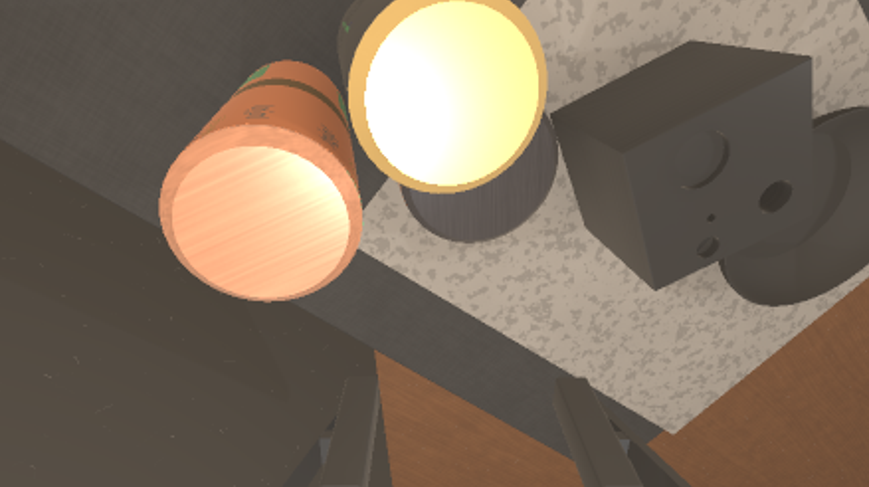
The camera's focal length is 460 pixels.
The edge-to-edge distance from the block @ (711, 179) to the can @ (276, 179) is 114 mm.
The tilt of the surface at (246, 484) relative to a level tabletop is 90°.
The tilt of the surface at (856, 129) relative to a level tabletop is 38°.
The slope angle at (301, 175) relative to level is 0°.
